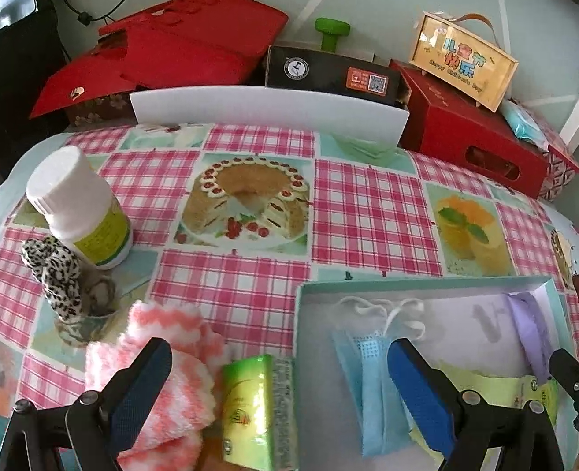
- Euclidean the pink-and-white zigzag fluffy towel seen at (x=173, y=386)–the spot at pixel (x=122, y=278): 4.7in
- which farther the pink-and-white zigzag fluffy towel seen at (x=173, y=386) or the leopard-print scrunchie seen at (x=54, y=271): the leopard-print scrunchie
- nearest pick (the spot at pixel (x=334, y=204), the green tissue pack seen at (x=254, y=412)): the green tissue pack seen at (x=254, y=412)
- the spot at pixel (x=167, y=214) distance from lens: 9.0in
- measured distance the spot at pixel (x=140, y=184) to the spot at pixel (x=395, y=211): 10.1in
